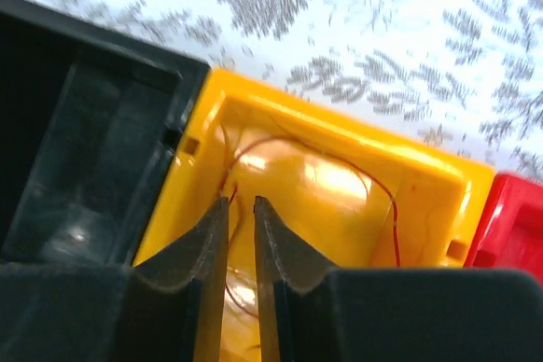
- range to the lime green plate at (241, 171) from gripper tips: no lime green plate in this image
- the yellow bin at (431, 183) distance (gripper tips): 7.9 cm
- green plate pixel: no green plate in this image
